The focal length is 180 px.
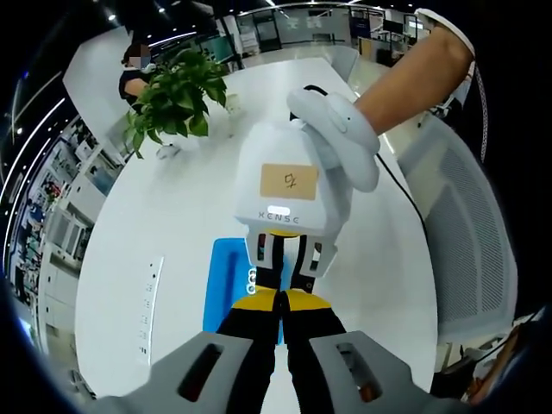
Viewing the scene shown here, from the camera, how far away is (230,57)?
1.190 metres

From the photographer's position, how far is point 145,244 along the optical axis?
38.9 centimetres

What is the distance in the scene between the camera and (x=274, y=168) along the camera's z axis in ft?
0.272

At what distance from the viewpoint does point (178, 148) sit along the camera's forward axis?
59.2 cm

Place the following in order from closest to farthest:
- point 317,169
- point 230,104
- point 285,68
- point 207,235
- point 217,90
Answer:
point 317,169 < point 207,235 < point 217,90 < point 230,104 < point 285,68

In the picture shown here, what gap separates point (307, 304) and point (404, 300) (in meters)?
0.265

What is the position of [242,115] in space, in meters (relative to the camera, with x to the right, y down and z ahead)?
(-0.149, -0.370, 0.653)

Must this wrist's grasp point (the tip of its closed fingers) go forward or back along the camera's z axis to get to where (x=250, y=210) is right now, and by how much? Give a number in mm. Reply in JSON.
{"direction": "back", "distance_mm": 30}

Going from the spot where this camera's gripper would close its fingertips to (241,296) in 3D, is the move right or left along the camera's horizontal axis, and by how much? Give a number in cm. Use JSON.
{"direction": "left", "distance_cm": 7.0}

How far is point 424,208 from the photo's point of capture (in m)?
0.355

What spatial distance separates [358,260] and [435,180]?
28.6 cm

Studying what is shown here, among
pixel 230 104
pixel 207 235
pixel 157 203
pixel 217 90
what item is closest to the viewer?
pixel 207 235

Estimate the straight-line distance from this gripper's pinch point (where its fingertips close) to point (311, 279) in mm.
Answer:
51

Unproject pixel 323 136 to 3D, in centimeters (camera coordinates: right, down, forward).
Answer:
(2.0, -3.3, 7.8)

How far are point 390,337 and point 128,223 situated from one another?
0.739m

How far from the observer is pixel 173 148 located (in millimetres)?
582

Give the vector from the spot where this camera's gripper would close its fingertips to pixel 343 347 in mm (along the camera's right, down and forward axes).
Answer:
(21, -6, -65)

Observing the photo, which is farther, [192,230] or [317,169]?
[192,230]

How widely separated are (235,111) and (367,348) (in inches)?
30.46

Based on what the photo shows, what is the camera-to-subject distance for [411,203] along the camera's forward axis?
318 millimetres

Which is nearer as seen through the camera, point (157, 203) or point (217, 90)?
point (217, 90)

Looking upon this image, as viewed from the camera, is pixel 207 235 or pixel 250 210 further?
pixel 207 235

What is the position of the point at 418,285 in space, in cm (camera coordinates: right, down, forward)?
(24.4, 13.8, 22.9)

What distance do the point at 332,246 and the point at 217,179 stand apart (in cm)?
39.1

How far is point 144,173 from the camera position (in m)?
0.589

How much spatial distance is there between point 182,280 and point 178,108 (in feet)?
1.479

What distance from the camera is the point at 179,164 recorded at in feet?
1.801
